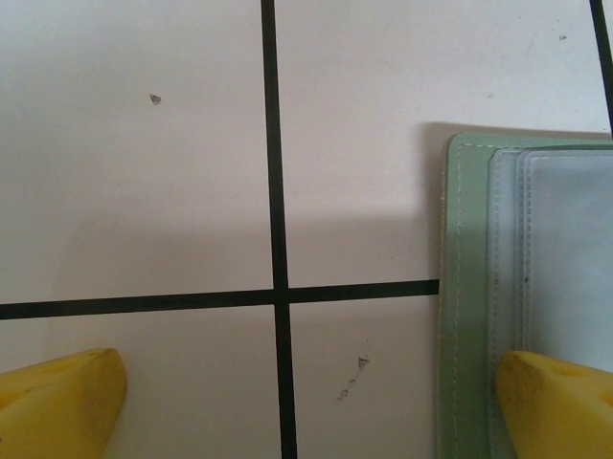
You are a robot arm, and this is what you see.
How far would the fingers have to move in a straight line to touch the sage green card holder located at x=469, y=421?
[1] 10.5 centimeters [2] 6.7 centimeters [3] 2.8 centimeters [4] 4.3 centimeters
Answer: [4]
